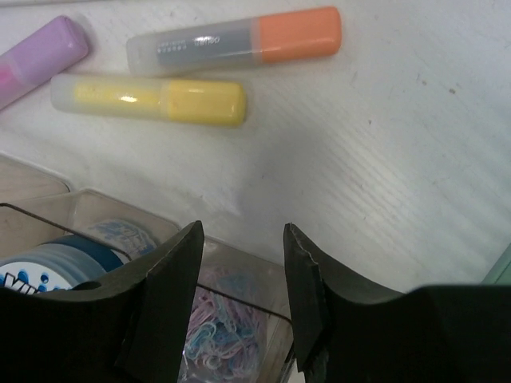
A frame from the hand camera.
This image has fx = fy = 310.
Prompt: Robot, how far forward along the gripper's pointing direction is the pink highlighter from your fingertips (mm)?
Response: 93

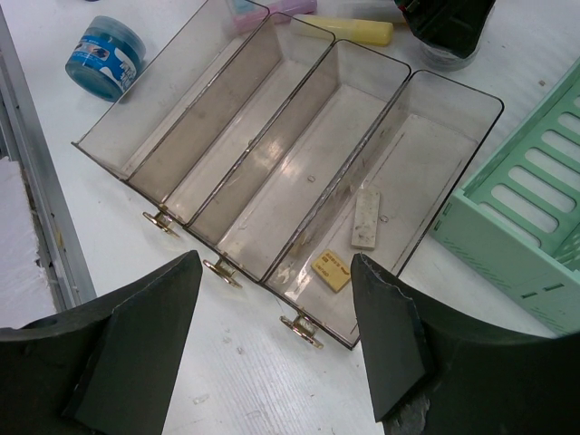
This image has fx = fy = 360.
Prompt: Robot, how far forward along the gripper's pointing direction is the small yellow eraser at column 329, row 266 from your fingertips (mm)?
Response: 81

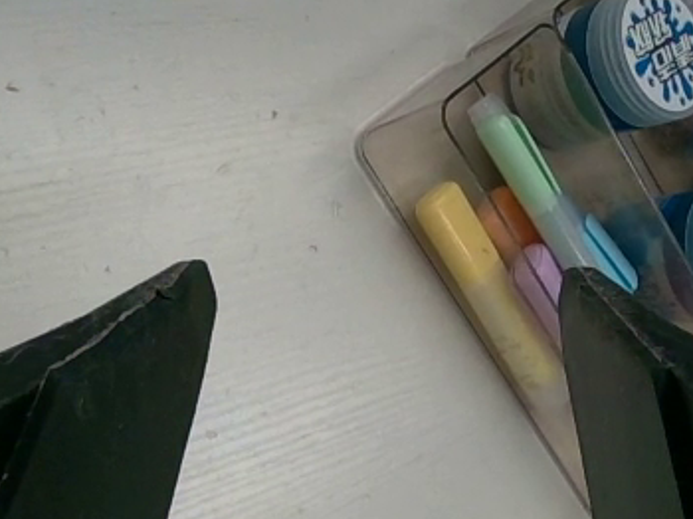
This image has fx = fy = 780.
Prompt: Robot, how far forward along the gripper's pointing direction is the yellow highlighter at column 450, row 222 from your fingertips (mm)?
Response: 116

